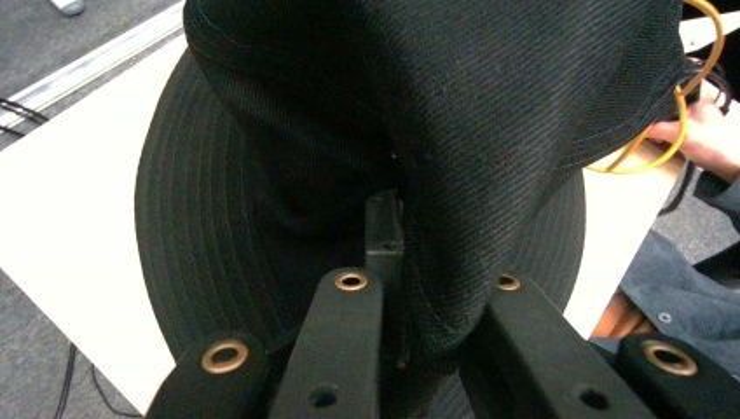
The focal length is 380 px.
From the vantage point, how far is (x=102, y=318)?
36.1cm

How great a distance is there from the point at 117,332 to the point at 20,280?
0.363 feet

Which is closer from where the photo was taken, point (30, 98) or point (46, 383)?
point (46, 383)

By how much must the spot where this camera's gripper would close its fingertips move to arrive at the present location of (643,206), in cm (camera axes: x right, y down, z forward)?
(33.8, -1.1, 36.5)

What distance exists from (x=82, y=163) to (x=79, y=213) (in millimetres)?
59

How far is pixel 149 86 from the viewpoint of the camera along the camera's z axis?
458 millimetres

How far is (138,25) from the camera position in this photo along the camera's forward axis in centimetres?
127.8

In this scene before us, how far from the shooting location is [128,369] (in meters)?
0.349

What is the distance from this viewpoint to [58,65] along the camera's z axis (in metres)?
1.198

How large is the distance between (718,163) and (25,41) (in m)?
1.781

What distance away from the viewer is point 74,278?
1.213ft

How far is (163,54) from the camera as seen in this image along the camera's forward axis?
482mm

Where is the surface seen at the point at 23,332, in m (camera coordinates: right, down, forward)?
(-0.832, 0.294, 0.904)

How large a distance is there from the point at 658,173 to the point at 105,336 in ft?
2.205

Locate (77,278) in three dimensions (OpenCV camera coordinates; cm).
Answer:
(-28.8, 6.8, 37.0)

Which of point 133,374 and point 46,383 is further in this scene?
point 46,383

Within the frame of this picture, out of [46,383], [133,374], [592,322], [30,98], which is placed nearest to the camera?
[133,374]

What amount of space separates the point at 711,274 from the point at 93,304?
2.863 feet

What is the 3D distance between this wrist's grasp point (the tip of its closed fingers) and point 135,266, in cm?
36.8

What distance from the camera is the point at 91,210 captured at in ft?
1.293

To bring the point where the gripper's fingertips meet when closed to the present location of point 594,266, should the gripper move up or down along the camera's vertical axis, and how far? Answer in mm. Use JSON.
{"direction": "down", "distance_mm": 58}

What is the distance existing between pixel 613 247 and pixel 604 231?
0.81 inches

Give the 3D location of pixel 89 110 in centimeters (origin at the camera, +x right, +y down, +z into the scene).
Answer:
(-32.4, -11.4, 43.4)

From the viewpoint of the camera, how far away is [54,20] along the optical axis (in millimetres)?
1248

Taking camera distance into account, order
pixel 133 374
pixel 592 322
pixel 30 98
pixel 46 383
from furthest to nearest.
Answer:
pixel 30 98, pixel 46 383, pixel 592 322, pixel 133 374

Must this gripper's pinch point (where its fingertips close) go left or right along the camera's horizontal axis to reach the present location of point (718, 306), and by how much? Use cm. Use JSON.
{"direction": "right", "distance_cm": 41.0}

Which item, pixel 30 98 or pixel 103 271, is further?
pixel 30 98
